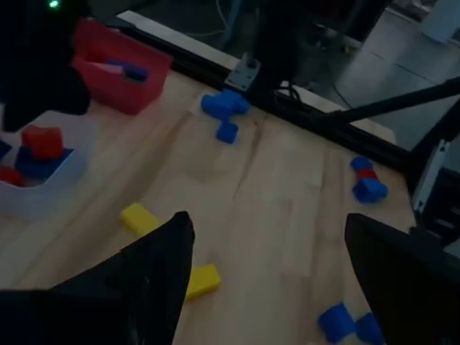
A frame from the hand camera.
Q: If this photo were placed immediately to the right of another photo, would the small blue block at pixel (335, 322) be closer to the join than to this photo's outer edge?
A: no
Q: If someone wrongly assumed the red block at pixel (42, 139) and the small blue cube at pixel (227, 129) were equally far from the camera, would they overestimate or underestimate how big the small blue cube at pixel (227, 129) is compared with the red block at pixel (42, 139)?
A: underestimate
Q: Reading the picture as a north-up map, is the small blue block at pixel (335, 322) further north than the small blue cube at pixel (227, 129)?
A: no
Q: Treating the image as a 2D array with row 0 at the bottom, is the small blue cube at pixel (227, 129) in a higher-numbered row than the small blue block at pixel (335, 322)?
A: yes
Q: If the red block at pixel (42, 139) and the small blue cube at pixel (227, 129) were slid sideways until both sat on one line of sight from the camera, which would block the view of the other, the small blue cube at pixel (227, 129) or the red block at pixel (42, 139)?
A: the red block
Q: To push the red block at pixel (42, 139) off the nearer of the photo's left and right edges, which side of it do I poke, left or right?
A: right
